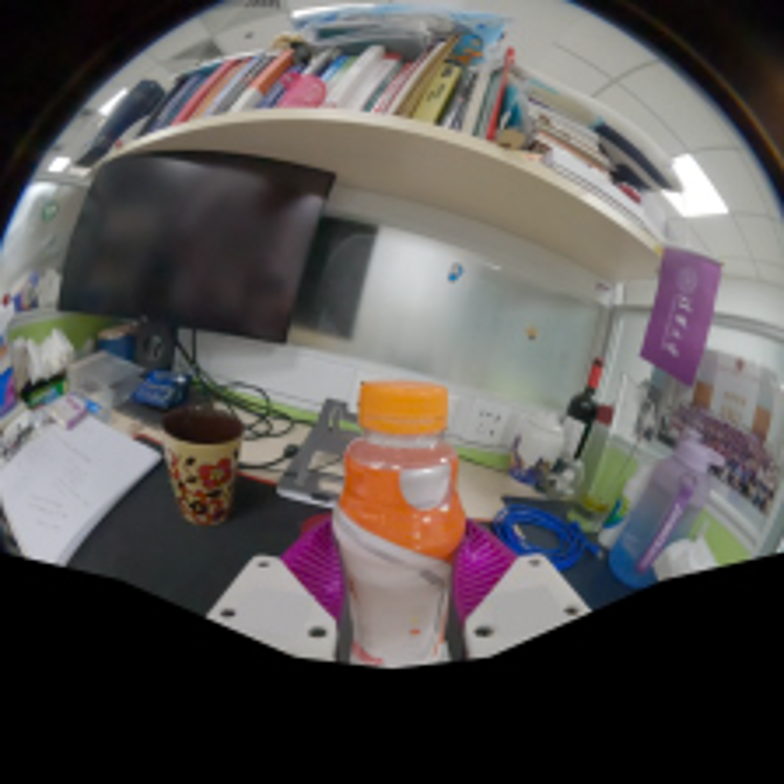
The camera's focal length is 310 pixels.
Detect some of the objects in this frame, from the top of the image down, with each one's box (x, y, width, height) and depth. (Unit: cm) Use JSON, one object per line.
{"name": "dark wine bottle", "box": [564, 357, 42, 101], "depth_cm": 53.5}
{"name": "floral paper cup", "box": [164, 406, 81, 119], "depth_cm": 21.5}
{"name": "blue cable coil", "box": [490, 504, 112, 66], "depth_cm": 37.4}

